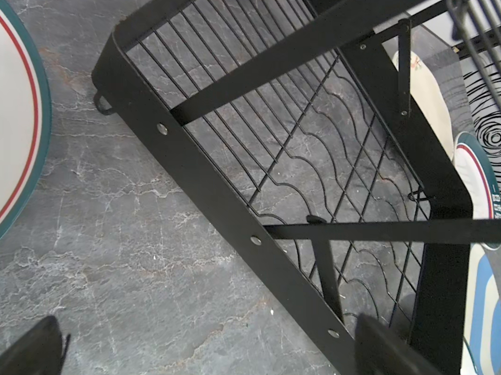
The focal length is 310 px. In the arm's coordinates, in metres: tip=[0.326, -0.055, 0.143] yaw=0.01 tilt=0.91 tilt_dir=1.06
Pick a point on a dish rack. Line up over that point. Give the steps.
Dish rack: at (246, 73)
Where the gripper would land: (91, 290)
Offset right in the image: about 0.019 m
Offset up in the image: about 0.087 m
Image right, in the arm's axes = (cos(yaw), sin(yaw)) = (cos(0.01), sin(0.01)) = (1.000, 0.010)
Image up, in the arm's axes = (-sin(yaw), cos(yaw)) = (-0.010, 1.000)
Move = offset right * image right + offset up * image up = 0.019 * (1.000, 0.010) + 0.087 * (-0.010, 1.000) = (0.018, 0.087) m
New position = tip + move = (0.326, -0.055) + (0.018, 0.087) = (0.344, 0.032) m
Length of the move = sqrt(0.018^2 + 0.087^2) = 0.089 m
Lined up already (within 0.02 m)? 0.089 >= 0.02, so no
